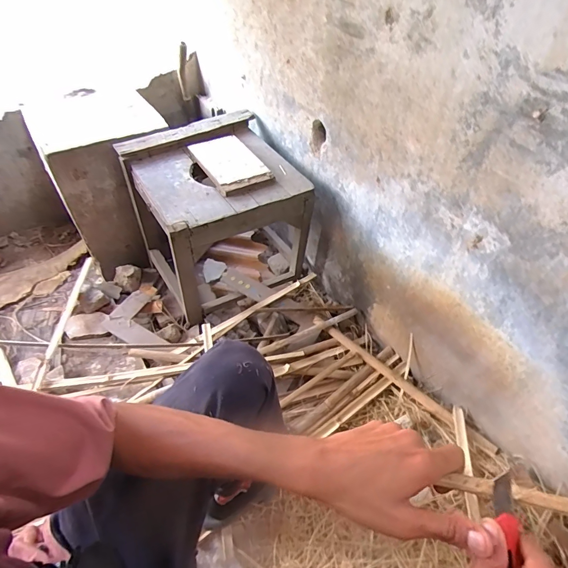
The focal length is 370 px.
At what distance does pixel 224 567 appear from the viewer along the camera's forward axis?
30.76 inches

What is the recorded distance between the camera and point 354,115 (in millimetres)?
849

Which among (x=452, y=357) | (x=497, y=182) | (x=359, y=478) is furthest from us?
(x=452, y=357)

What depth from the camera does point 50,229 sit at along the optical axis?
144.5cm

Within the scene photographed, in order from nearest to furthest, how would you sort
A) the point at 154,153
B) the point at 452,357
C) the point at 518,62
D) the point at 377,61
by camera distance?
the point at 518,62, the point at 377,61, the point at 452,357, the point at 154,153

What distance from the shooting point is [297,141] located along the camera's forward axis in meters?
1.108

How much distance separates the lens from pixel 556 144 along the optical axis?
564mm

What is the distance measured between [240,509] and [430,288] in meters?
0.674

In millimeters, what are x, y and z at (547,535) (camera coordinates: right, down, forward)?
(574, 547, 805)

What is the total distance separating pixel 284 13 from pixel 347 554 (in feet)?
4.248

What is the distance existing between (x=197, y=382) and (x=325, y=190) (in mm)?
753

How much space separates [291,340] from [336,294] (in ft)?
0.878

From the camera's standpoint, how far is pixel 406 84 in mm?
727

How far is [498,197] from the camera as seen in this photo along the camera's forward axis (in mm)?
679

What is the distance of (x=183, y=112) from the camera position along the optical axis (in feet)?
4.832

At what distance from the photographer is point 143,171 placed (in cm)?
104.1

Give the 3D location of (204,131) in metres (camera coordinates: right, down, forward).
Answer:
(-0.247, -0.474, 1.154)

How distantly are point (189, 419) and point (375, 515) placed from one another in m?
0.210

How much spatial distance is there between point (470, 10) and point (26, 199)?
4.819 feet

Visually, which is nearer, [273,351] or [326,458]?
[326,458]

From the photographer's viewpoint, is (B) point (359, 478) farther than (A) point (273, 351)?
No

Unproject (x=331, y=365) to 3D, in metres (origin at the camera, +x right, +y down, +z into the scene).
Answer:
(0.137, 0.238, 1.077)

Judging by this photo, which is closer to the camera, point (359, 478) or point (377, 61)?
point (359, 478)
